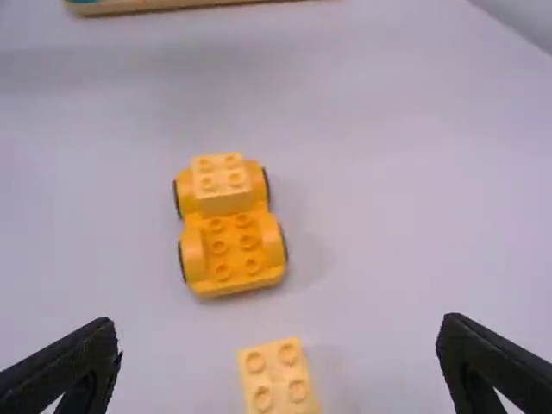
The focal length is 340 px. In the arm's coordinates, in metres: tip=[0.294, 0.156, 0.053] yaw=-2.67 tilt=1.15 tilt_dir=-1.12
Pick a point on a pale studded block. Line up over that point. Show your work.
Pale studded block: pixel (222, 204)
Spot straight below the gripper: (273, 393)
Error right in the image ≈ -0.032 m
Error up in the image ≈ 0.100 m
Image right, in the arm's axes = (cos(yaw), sin(yaw)) = (cos(-2.67), sin(-2.67)) = (-0.891, -0.454)
Image up, in the arm's axes = (-sin(yaw), cos(yaw)) = (0.454, -0.891)
Move = error right × image right + error up × image up = -0.032 × (-0.891, -0.454) + 0.100 × (0.454, -0.891) = (0.074, -0.075) m
New position = tip + move = (0.294, 0.156) + (0.074, -0.075) = (0.368, 0.081) m
Distance to move = √(0.074² + (-0.075)²) = 0.105 m
Lined up before moving (within 0.02 m)? 0.105 ≥ 0.02, so no
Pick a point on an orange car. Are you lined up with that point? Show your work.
Orange car: pixel (235, 250)
Spot straight below the gripper: (273, 393)
Error right in the image ≈ -0.023 m
Error up in the image ≈ 0.074 m
Image right, in the arm's axes = (cos(yaw), sin(yaw)) = (cos(-2.67), sin(-2.67)) = (-0.891, -0.454)
Image up, in the arm's axes = (-sin(yaw), cos(yaw)) = (0.454, -0.891)
Move = error right × image right + error up × image up = -0.023 × (-0.891, -0.454) + 0.074 × (0.454, -0.891) = (0.054, -0.055) m
New position = tip + move = (0.294, 0.156) + (0.054, -0.055) = (0.348, 0.101) m
Distance to move = √(0.054² + (-0.055)²) = 0.077 m
Lined up (within 0.02 m)? 0.077 ≥ 0.02, so no
